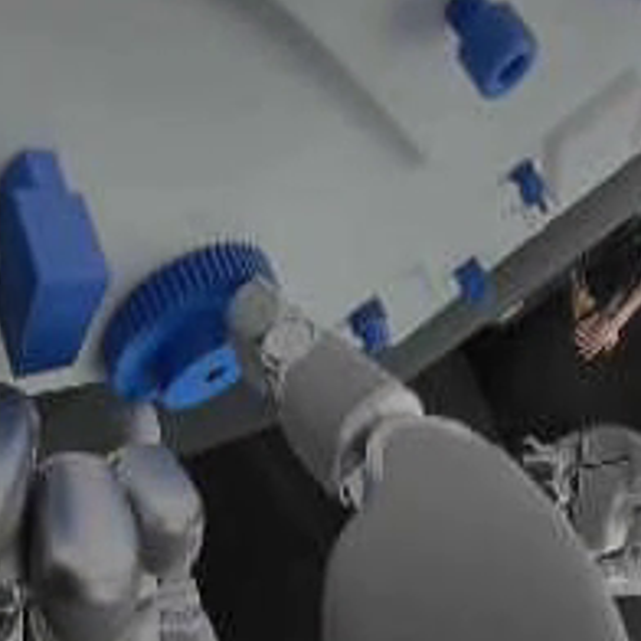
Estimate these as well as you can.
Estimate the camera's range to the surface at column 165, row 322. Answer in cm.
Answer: 11.3 cm
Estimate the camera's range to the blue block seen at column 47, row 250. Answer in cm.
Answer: 5.6 cm
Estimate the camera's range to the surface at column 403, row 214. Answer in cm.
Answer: 18.5 cm
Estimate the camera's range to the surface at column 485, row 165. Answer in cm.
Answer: 18.7 cm
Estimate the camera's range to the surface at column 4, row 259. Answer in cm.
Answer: 6.2 cm
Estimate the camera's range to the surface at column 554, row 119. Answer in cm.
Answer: 18.4 cm
